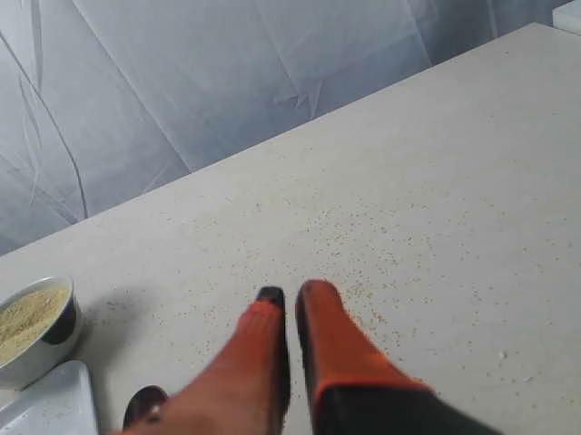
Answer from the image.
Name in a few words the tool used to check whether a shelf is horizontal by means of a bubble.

a spirit level

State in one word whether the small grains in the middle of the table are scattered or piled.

scattered

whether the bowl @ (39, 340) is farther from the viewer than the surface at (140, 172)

No.

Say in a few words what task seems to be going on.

scooping or cleaning up spilled grains

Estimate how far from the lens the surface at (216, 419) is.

The camera is 2.5 inches from the surface at (216, 419).

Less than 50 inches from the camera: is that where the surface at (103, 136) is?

Yes.

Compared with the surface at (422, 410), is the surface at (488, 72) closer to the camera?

No.

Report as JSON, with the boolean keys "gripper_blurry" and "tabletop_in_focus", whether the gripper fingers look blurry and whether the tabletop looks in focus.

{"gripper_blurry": true, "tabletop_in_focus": true}

